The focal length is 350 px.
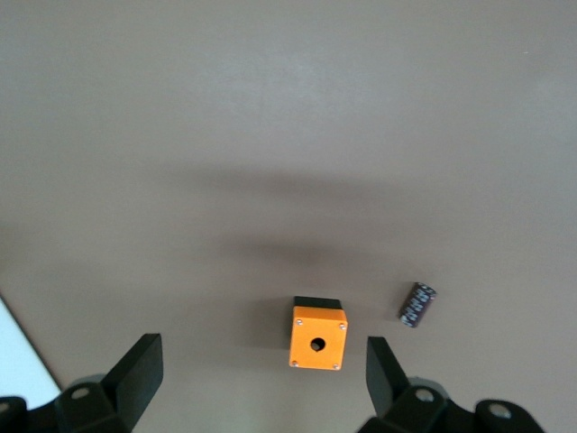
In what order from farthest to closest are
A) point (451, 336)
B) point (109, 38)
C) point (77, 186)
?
point (451, 336) → point (77, 186) → point (109, 38)

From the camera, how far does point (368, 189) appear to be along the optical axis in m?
0.486

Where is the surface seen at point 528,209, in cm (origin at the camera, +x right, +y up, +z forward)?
(34.1, 1.2, 49.5)

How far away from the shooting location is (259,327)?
0.539m

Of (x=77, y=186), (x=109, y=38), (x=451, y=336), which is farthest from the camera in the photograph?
(x=451, y=336)

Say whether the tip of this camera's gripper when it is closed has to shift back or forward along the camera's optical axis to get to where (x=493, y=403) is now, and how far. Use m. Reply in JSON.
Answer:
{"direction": "back", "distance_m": 0.065}

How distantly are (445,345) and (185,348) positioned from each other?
1.353 ft

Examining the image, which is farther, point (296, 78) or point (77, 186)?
point (77, 186)

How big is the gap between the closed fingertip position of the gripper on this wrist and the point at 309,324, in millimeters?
321

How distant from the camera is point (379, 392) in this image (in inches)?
5.15

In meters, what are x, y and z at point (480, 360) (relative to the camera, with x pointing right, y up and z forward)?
(0.305, -0.230, 0.557)

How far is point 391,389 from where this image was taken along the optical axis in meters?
0.114

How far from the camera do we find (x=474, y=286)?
52.4cm

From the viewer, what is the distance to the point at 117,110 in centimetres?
45.7

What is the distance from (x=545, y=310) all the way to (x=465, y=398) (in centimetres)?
19.2

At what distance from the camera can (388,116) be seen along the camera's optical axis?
462mm

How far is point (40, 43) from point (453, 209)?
588 millimetres

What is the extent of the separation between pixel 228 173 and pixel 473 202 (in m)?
0.347

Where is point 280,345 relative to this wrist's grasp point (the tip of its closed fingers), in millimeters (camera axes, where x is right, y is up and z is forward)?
(-5, -140, 383)

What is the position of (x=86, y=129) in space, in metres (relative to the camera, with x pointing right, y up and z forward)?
(-0.274, 0.118, 0.463)

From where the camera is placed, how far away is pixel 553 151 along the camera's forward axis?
47.4 centimetres

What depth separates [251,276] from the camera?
0.517m

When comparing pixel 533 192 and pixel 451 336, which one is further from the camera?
pixel 451 336

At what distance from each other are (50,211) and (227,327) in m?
0.306

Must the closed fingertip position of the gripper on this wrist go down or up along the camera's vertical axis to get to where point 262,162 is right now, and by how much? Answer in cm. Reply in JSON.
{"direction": "up", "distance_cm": 13.5}

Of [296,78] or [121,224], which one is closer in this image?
[296,78]

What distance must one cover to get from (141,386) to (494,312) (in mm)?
557
